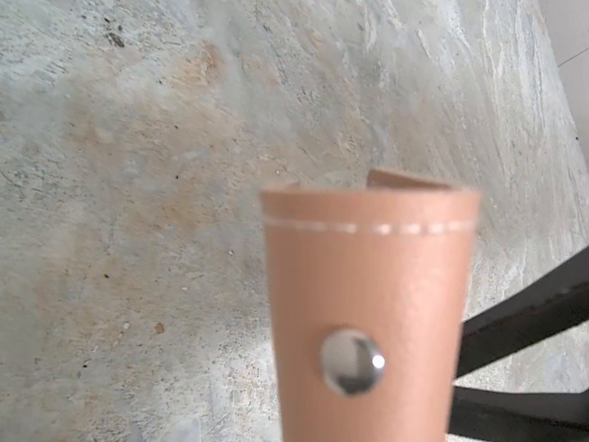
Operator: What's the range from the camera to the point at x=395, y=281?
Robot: 0.048 metres
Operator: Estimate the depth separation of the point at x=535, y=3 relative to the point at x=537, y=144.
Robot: 0.128 metres
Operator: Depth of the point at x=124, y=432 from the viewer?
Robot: 0.166 metres
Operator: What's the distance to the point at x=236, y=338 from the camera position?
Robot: 0.206 metres
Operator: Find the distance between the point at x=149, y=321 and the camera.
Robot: 0.186 metres
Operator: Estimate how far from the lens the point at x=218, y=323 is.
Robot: 0.204 metres
